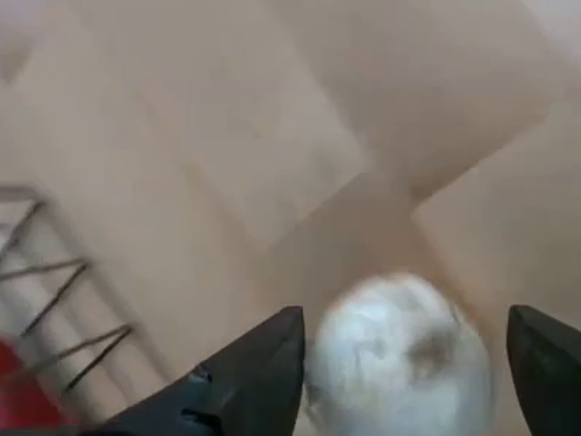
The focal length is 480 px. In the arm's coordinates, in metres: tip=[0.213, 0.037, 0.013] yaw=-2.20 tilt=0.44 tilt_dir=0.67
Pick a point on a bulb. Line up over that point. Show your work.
Bulb: pixel (398, 379)
Where the gripper would land: (407, 329)
Gap right in the image ≈ 0.005 m
Gap up in the image ≈ -0.002 m
Image right, in the arm's axes = (cos(yaw), sin(yaw)) = (cos(-2.20), sin(-2.20)) = (-0.589, -0.808)
Image up, in the arm's axes = (-sin(yaw), cos(yaw)) = (0.808, -0.589)
Move = gap right · image right + gap up · image up = 0.005 · (-0.589, -0.808) + (-0.002) · (0.808, -0.589) = (-0.005, -0.003) m
Goal = tip + move = (0.213, 0.037) + (-0.005, -0.003) = (0.208, 0.034) m
Distance to move = √((-0.005)² + (-0.003)²) = 0.006 m
Lined up already (within 0.02 m)? 0.006 < 0.02, so yes
